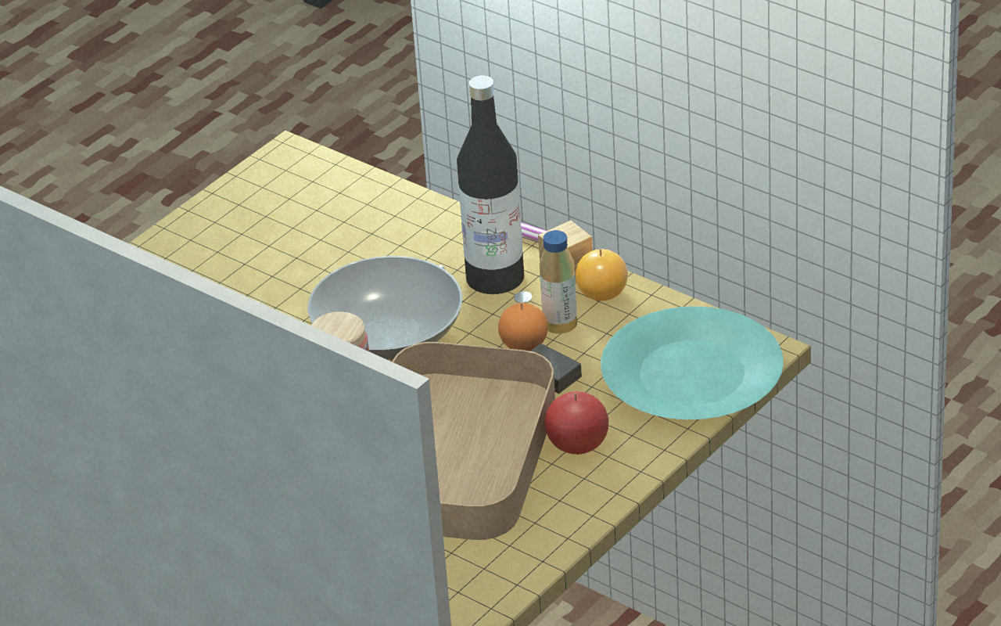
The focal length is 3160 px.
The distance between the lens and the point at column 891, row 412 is 14.3 ft.
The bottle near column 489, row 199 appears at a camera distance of 13.1 ft.
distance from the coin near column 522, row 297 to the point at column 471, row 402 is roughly 0.7 ft
